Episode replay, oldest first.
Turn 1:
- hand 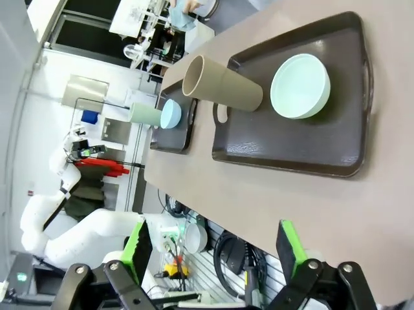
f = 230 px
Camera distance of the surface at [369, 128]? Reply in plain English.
Seen from the camera, the surface at [369, 128] lies at a depth of 10.6 inches.
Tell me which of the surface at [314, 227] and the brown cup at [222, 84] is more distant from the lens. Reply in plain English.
Of the surface at [314, 227] and the brown cup at [222, 84], the one farther from the camera is the brown cup at [222, 84].
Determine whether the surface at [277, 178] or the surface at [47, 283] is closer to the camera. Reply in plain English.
Between the surface at [47, 283] and the surface at [277, 178], the nearer to the camera turns out to be the surface at [277, 178].
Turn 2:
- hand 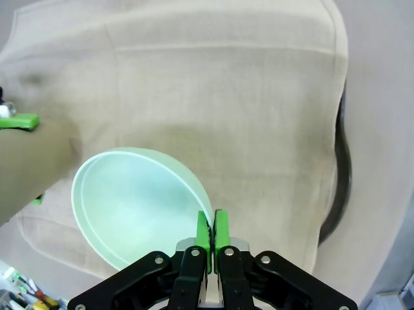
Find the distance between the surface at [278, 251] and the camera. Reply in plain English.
The surface at [278, 251] has a depth from the camera of 8.8 inches.
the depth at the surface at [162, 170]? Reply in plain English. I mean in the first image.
The range from the camera to the surface at [162, 170] is 37.9 inches.
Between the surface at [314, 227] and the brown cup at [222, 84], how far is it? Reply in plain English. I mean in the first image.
As the crow flies, the brown cup at [222, 84] to the surface at [314, 227] is 12.0 inches.
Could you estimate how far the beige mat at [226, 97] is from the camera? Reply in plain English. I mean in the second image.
The depth of the beige mat at [226, 97] is 7.6 inches.
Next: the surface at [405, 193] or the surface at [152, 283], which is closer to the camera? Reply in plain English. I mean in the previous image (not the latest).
Looking at the surface at [405, 193] and the surface at [152, 283], the camera sits closer to the surface at [405, 193].
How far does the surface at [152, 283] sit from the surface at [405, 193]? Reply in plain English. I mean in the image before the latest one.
Measured in 3D, the distance from the surface at [405, 193] to the surface at [152, 283] is 47.1 inches.
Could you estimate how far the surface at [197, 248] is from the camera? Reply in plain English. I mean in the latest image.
From the lens, the surface at [197, 248] is about 4.3 inches away.
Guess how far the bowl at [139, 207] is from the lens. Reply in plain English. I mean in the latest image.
The camera depth at the bowl at [139, 207] is 7.0 inches.
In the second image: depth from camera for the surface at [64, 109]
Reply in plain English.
Along the camera's viewing axis, the surface at [64, 109] is 8.7 inches out.
